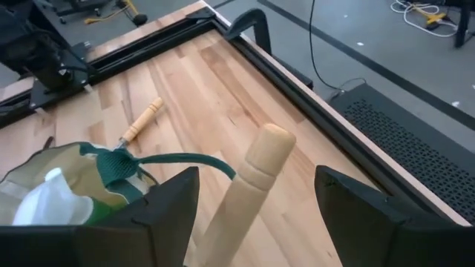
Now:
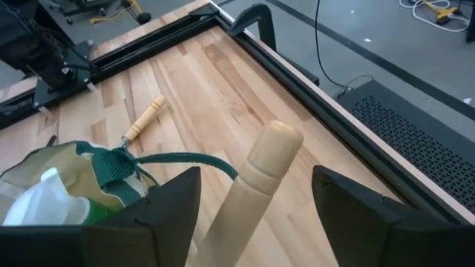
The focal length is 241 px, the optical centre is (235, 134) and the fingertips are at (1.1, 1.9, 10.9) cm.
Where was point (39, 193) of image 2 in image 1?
[46, 193]
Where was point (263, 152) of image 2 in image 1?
[260, 152]
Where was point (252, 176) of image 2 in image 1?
[250, 174]
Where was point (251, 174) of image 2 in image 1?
[249, 172]
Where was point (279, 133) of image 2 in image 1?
[274, 136]
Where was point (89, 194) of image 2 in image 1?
[91, 193]
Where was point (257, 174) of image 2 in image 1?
[254, 172]
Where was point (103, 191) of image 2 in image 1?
[107, 190]
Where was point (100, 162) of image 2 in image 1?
[104, 162]
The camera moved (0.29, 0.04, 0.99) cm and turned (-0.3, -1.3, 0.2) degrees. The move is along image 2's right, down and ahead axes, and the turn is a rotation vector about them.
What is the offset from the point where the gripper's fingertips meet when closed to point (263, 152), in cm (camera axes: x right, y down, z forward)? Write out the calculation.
Match in image 1: (260, 152)
Lens distortion: small
Without the rotation = (260, 152) rotated by (0.3, 1.3, -0.2) degrees = (266, 151)
Shift in x = 266 - 263 = 3 px, too small to triangulate
Depth by eye ~ 9.4 cm
Right of the camera = (x - centre x) * depth / focal length = (263 - 235) * 9.4 / 241 = 1.1 cm
Down from the camera = (y - centre y) * depth / focal length = (152 - 134) * 9.4 / 241 = 0.7 cm
Offset = (right, down, depth) - fingertips = (1.1, 0.7, 9.4) - (1.1, 1.9, 10.9) = (0.0, -1.2, -1.5) cm
Between the fingers? maybe
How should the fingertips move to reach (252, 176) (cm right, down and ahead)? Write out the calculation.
Match in image 1: (250, 174)
Lens distortion: small
Without the rotation = (250, 174) rotated by (0.3, 1.3, -0.2) degrees = (256, 173)
Shift in x = 256 - 252 = 4 px, too small to triangulate
Depth by eye ~ 9.5 cm
Right of the camera = (x - centre x) * depth / focal length = (252 - 235) * 9.5 / 241 = 0.7 cm
Down from the camera = (y - centre y) * depth / focal length = (176 - 134) * 9.5 / 241 = 1.7 cm
Offset = (right, down, depth) - fingertips = (0.7, 1.7, 9.5) - (1.1, 1.9, 10.9) = (-0.4, -0.2, -1.4) cm
Between the fingers? yes
